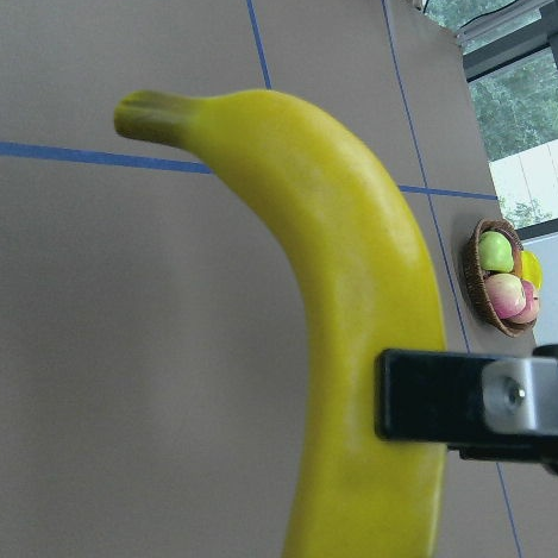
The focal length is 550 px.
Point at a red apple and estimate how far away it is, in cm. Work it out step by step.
Position in the image: (506, 295)
Edges: (500, 274), (512, 316)
Size in pixels = sqrt((512 - 500)^2 + (316 - 274)^2) = 44 px
Physical size: about 7.7 cm
Depth = focal length * physical size / size in pixels = 550 * 7.7 / 44 = 96.2 cm
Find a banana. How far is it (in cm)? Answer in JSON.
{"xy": [318, 188], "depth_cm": 15.6}
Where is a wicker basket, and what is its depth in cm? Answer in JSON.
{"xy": [474, 273], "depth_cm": 98.0}
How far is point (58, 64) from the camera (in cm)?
43.4
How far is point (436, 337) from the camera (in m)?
0.148
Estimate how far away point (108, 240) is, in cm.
43.3
